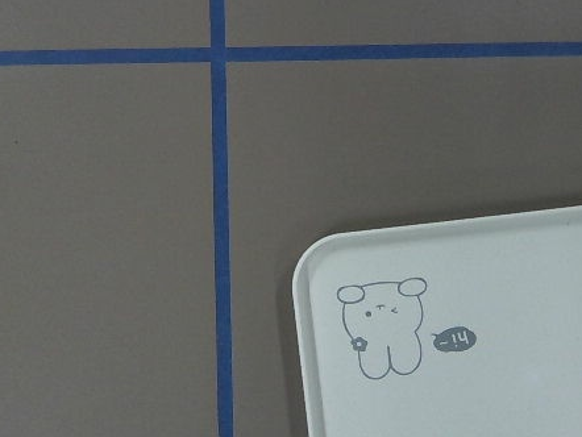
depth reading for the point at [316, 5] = 407 mm
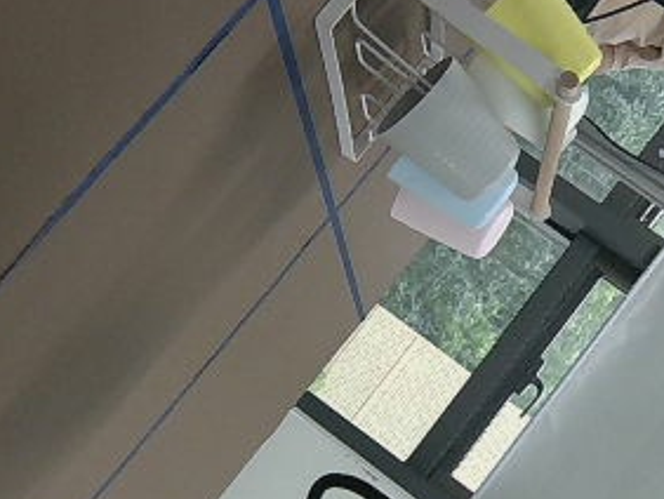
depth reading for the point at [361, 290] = 1322 mm
